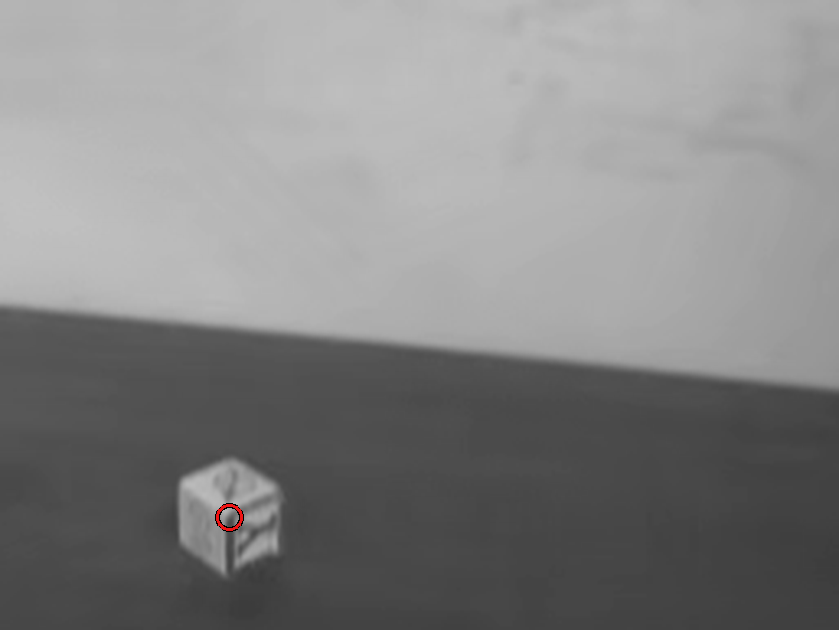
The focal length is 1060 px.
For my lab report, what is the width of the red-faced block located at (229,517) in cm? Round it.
4 centimetres.
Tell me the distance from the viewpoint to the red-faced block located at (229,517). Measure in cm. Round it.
41 centimetres.
